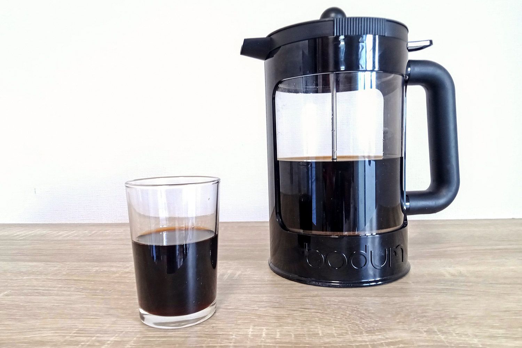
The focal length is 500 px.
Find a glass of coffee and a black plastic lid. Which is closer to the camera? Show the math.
Glass of coffee: pixel (174, 248), depth ≈ 34.6 cm
Black plastic lid: pixel (325, 29), depth ≈ 40.1 cm
Compare the depths: 34.6 < 40.1
Closer: glass of coffee
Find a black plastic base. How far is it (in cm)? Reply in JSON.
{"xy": [339, 258], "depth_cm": 41.3}
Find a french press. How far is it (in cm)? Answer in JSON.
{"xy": [349, 147], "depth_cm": 44.4}
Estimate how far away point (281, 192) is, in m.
0.45
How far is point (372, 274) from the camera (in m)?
0.41
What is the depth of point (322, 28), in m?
0.40
